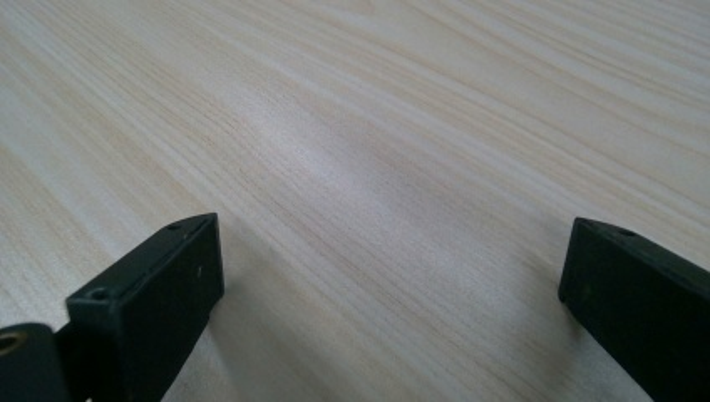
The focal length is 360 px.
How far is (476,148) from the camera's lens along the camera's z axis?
120mm

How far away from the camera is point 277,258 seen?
0.339 ft

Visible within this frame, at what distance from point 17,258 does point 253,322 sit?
7.3 centimetres

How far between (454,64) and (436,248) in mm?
75

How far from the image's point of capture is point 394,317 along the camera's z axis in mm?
96

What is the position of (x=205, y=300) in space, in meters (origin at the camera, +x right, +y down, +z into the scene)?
(-0.032, 0.021, 0.077)

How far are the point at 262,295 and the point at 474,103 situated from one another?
9.6cm

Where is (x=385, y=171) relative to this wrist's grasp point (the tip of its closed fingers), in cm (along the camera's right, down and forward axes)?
(0.1, -1.8, 0.4)

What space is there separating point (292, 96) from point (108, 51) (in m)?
0.079

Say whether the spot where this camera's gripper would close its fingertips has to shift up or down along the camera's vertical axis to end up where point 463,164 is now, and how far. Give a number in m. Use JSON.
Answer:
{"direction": "up", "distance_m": 0.020}

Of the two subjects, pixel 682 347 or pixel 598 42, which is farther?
pixel 598 42

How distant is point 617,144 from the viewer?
12.0 cm

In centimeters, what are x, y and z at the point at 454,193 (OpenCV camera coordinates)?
(3.1, -0.3, 11.2)

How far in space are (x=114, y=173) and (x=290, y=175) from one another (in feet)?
0.187

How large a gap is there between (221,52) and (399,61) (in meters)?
0.069

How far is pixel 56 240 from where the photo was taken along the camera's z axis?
106 mm

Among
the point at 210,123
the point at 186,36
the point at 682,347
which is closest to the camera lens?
the point at 682,347

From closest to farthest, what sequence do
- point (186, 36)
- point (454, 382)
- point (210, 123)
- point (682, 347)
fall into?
point (682, 347) < point (454, 382) < point (210, 123) < point (186, 36)

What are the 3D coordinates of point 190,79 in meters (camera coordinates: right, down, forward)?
(-0.061, -0.046, 0.135)

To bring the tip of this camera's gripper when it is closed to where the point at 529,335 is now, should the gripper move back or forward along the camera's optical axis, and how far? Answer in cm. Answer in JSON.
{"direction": "back", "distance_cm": 1.9}

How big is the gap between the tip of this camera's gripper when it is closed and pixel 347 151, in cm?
2.8

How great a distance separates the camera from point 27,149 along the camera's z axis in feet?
0.397

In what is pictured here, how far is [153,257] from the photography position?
0.061 metres

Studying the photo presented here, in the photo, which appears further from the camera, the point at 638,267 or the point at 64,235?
the point at 64,235

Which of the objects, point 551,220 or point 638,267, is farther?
point 551,220

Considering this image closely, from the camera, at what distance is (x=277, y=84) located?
13.3 centimetres

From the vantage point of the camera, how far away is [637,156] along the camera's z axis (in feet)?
0.387
